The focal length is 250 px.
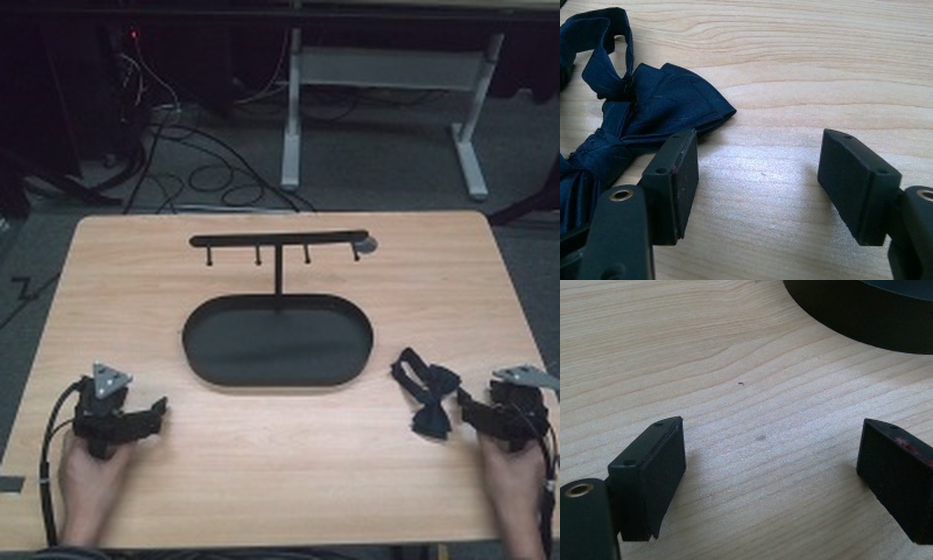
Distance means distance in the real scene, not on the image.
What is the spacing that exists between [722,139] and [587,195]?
0.060 metres

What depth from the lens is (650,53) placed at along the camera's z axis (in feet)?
0.474

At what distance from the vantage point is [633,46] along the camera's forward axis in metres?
0.133

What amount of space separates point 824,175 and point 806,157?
0.058ft

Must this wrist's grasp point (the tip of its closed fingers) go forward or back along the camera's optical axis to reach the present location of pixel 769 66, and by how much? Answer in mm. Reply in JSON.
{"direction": "forward", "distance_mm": 30}

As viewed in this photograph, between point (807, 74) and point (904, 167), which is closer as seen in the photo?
point (904, 167)

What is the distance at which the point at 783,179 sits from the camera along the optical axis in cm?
11.1

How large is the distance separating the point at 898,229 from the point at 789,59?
107 millimetres

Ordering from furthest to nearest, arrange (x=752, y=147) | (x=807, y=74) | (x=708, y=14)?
(x=708, y=14)
(x=807, y=74)
(x=752, y=147)

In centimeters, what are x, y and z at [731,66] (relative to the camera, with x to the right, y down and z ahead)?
(-0.9, -4.1, 14.1)

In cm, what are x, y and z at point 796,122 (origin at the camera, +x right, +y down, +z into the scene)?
(2.4, -0.9, 12.6)

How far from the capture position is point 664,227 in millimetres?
69

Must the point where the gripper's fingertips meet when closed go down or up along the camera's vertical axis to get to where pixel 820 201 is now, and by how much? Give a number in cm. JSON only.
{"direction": "down", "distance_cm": 1.9}

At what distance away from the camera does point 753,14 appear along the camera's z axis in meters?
0.164

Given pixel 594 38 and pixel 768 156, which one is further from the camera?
pixel 594 38

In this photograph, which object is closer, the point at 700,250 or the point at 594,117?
the point at 700,250

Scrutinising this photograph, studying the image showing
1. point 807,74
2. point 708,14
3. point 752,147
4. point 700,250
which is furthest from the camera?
point 708,14

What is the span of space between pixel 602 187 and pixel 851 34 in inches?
6.28

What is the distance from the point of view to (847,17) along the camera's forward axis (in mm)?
166

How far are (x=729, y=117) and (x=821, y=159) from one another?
1.85 inches

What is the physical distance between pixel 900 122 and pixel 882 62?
0.041 m

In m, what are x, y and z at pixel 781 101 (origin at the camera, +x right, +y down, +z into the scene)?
(0.018, -0.020, 0.131)

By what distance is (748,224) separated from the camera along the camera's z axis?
4.01 inches

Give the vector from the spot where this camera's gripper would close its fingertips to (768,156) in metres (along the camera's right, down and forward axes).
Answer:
(0.005, 0.001, 0.004)

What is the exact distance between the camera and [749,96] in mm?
132

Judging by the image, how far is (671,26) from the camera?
15.7cm

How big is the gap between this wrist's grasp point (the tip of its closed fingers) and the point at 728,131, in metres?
0.020
